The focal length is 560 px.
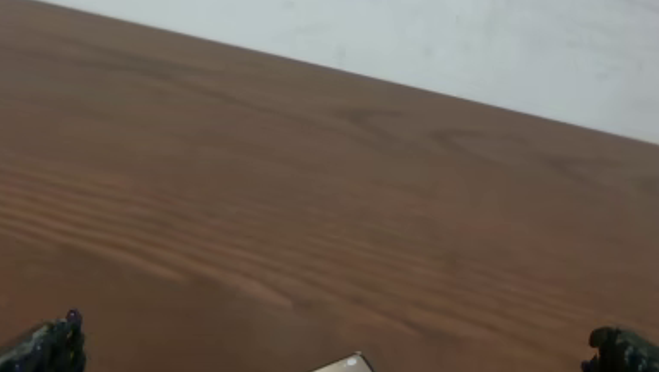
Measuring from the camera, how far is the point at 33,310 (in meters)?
0.291

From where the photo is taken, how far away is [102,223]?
0.351 m

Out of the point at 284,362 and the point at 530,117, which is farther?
the point at 530,117

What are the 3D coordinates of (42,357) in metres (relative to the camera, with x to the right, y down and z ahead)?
(-0.045, 0.027, 0.090)

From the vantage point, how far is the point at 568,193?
486 millimetres

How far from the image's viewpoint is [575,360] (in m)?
0.328

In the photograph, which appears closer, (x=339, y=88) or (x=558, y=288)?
(x=558, y=288)

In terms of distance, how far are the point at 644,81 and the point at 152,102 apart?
1.644 ft

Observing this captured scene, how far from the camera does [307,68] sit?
60.3 centimetres

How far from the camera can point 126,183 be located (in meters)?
0.387

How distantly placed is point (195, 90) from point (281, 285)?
25.0 cm

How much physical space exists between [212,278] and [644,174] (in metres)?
0.445

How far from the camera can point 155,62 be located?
0.546 m

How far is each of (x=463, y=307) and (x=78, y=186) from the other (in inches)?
10.28

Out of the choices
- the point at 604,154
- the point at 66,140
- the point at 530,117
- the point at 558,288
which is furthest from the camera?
the point at 530,117

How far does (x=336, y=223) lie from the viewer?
15.54 inches

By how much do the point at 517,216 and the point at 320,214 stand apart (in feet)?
0.531

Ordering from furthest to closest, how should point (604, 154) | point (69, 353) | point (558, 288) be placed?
point (604, 154), point (558, 288), point (69, 353)

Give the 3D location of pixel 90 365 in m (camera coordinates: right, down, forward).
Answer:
(-0.112, 0.085, 0.271)

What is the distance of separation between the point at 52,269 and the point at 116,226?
4.7 cm

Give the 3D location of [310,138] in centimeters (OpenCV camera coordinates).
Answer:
(-1.6, -4.1, 48.3)

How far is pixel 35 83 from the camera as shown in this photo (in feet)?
1.555

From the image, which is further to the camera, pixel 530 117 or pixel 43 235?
pixel 530 117
